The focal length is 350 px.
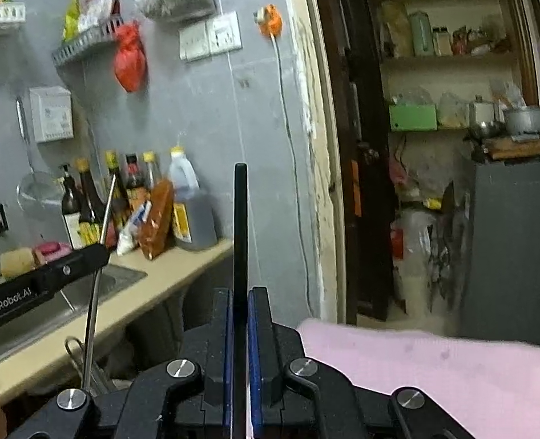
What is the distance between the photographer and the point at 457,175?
121.4cm

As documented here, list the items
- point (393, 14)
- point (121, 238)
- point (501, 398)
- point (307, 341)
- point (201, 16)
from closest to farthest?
point (501, 398) < point (307, 341) < point (201, 16) < point (121, 238) < point (393, 14)

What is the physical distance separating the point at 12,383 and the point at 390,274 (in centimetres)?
153.8

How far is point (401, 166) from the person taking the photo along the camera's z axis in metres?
1.815

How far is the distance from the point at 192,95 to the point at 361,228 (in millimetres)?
1024

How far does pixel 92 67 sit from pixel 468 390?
1208 millimetres

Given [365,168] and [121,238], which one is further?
[365,168]

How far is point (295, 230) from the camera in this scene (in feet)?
2.628

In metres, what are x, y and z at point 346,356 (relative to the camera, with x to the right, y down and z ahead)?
(0.099, 0.171, 0.411)

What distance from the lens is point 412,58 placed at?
5.290 ft

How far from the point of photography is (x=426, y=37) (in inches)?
60.72

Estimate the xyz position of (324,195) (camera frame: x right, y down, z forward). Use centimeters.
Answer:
(11.8, -5.1, 75.5)

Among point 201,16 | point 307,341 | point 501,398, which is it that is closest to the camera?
point 501,398

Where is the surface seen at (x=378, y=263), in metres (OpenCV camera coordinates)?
(0.499, 0.203, 1.558)

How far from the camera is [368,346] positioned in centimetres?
42.3

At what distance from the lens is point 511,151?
84.9 centimetres

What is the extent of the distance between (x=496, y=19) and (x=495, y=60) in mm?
236

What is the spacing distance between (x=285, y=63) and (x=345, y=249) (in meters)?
0.445

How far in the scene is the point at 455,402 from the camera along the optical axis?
311mm

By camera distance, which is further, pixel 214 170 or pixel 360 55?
pixel 360 55

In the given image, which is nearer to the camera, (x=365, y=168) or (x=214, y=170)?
(x=214, y=170)

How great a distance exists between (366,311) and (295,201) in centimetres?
109.8

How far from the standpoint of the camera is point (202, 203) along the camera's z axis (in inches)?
32.09
